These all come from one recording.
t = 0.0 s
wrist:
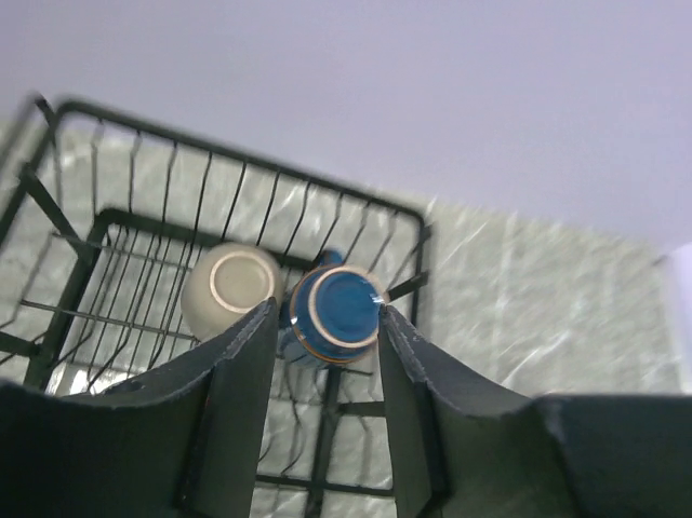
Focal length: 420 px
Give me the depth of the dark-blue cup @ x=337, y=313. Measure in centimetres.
Close to 25 cm.

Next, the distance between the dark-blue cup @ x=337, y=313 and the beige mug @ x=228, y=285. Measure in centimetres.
I'd say 7 cm.

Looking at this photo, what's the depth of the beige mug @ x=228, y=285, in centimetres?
Somewhere near 26 cm.

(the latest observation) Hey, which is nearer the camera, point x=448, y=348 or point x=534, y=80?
Point x=534, y=80 is nearer the lens.

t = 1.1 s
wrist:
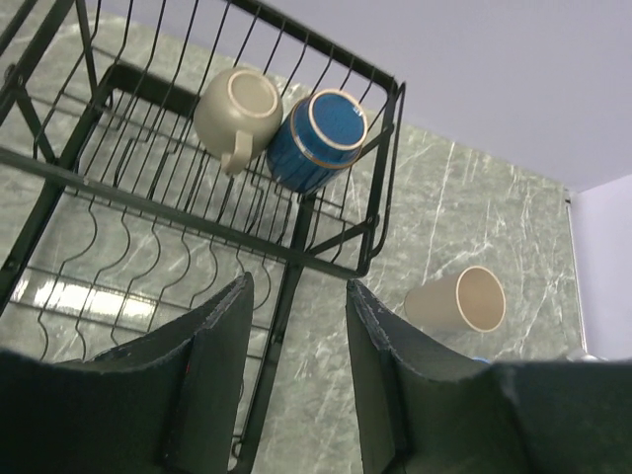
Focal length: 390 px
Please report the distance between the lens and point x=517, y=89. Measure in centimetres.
Roughly 61 cm.

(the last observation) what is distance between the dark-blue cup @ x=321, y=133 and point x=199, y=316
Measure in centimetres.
That's roughly 21 cm.

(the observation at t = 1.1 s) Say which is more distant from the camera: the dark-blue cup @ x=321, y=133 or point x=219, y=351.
The dark-blue cup @ x=321, y=133.

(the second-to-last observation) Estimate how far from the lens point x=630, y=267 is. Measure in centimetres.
The depth is 76 cm.

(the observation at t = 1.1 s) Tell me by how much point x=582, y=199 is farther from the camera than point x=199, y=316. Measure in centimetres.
That's about 79 cm.

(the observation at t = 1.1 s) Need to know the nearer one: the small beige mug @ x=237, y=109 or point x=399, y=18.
The small beige mug @ x=237, y=109, by the look of it.

